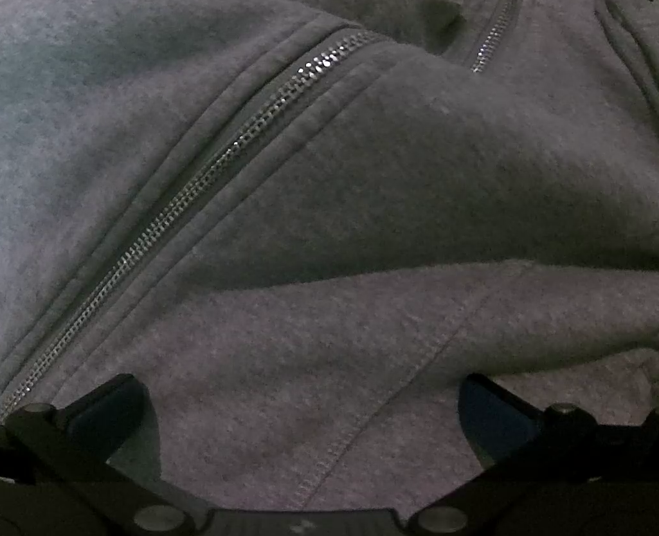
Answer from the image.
Tell me the distance from the viewpoint to the point at x=537, y=179. Use a full sentence. The point at x=537, y=179 lies at roughly 5 inches from the camera.
Find the distance between the point at x=447, y=154 and the camera. Use a full sentence. Along the camera's viewing axis, the point at x=447, y=154 is 5 inches out.
Estimate the camera's range to the point at x=225, y=336. Use a full sentence. In this image, the depth of the point at x=225, y=336 is roughly 5 inches.
What distance is the point at x=101, y=198 from the camera at? Use a full sentence. Relative to the camera, the point at x=101, y=198 sits at a depth of 5 inches.
What's the depth to the point at x=364, y=64? Use a full sentence. The image puts the point at x=364, y=64 at a depth of 5 inches.
depth of the point at x=277, y=368
Use a full sentence. The camera sees the point at x=277, y=368 at a depth of 5 inches.
